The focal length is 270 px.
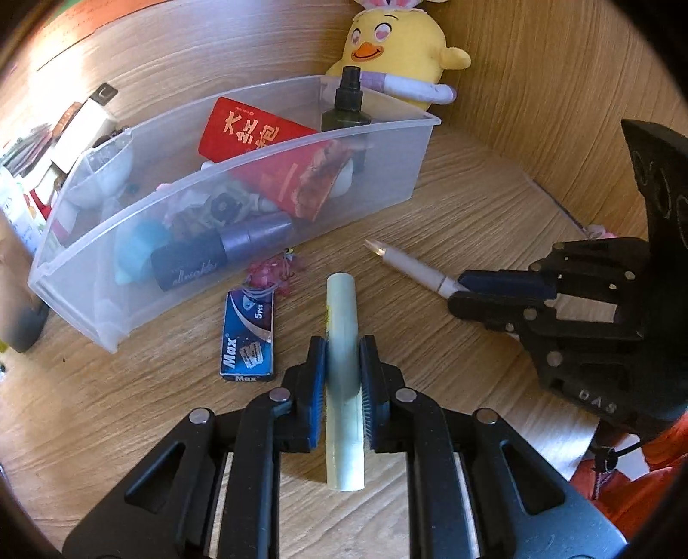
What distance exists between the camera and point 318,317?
14.2 centimetres

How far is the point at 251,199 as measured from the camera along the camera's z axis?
0.119 metres

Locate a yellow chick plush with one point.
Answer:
(396, 47)

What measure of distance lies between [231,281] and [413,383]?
0.118 meters

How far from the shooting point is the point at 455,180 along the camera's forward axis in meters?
0.237

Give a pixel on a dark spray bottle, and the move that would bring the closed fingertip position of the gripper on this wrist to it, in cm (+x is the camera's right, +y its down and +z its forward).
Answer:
[346,108], offset (0.2, -16.9, 4.7)

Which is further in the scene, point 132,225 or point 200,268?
point 200,268

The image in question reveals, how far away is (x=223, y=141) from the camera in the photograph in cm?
17.4

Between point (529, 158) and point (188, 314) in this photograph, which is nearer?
point (188, 314)

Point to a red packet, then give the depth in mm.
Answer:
(275, 159), 110 mm

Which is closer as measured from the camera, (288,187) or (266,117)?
(288,187)

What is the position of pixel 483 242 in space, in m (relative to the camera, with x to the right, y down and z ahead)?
(0.108, -0.028, 0.185)

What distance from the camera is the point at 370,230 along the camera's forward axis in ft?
0.603

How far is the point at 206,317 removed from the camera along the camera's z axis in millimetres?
137

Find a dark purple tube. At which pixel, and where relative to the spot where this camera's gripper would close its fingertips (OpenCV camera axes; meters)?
(219, 254), offset (-0.068, -0.048, 0.003)

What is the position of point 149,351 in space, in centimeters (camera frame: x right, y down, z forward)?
(-11.4, 4.3, 12.0)

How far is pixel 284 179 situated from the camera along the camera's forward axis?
122 millimetres

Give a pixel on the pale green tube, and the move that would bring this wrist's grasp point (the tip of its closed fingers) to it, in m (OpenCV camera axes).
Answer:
(342, 344), offset (-0.001, -0.005, -0.013)

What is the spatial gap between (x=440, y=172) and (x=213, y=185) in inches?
8.76

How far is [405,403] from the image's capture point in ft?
0.242

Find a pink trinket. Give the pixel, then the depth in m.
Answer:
[275,271], 0.155 m

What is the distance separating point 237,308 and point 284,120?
5.03 inches

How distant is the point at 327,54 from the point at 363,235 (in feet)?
1.074
